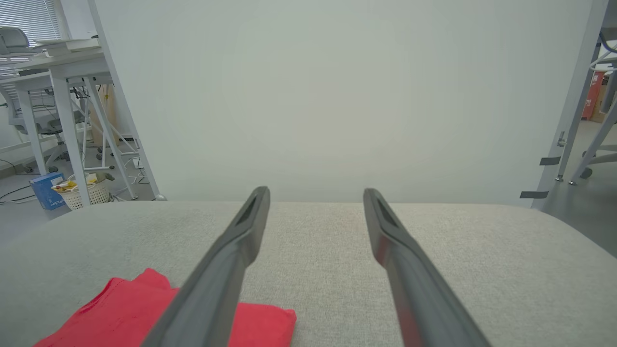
does the camera sit more than 100 cm from the surface at <437, 145> -> nope
How far is the surface at <337, 211> from the surface at <437, 145>? Round it. -> 34 cm
What distance is there between the surface at <74, 191> and the surface at <312, 44>? Round it. -> 159 cm
Which one is deeper in the image, the surface at <120, 66> or the surface at <312, 44>? -> the surface at <120, 66>
Distance of the surface at <74, 191> from the lens? Round it. -> 131 cm
The surface at <337, 211> — depth? Round it. -> 45 cm
